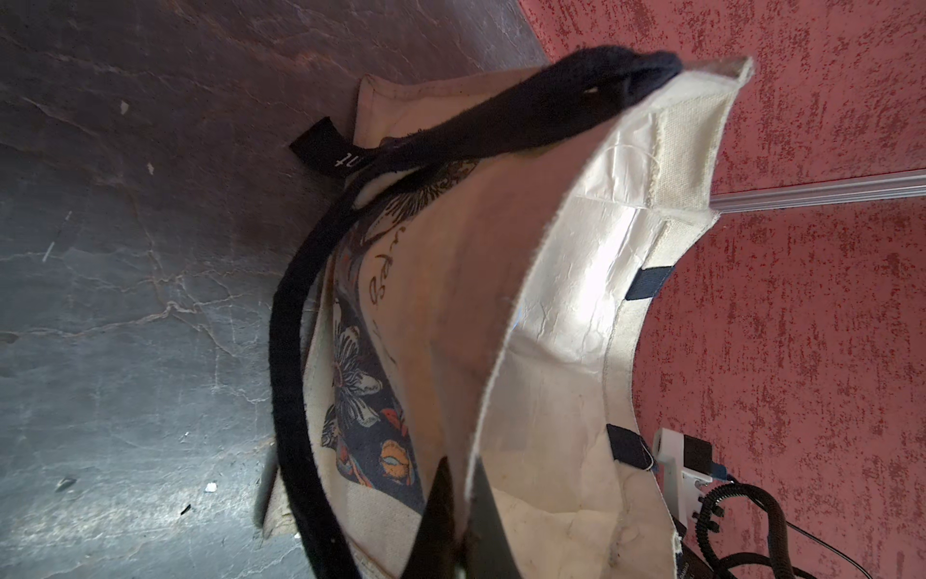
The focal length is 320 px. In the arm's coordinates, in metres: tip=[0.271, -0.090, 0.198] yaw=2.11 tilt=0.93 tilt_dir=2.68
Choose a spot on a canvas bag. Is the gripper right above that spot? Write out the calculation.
Canvas bag: pixel (545, 338)
Where the gripper would land: (252, 363)
Gap right in the image ≈ 0.254 m
Gap up in the image ≈ -0.008 m (as if seen from straight overhead; perspective puts the point's pixel above the landing spot)
Image right, in the arm's axes = (cos(yaw), sin(yaw)) = (cos(2.11), sin(2.11)) = (-0.513, 0.858)
Image up, in the arm's axes = (-sin(yaw), cos(yaw)) = (-0.858, -0.513)
Move = gap right × image right + gap up × image up = 0.254 × (-0.513, 0.858) + (-0.008) × (-0.858, -0.513) = (-0.123, 0.222) m
New position = tip + move = (0.271, -0.090) + (-0.123, 0.222) = (0.148, 0.132) m
Length of the move = √((-0.123)² + 0.222²) = 0.254 m
Lined up (within 0.02 m)? 0.254 ≥ 0.02, so no
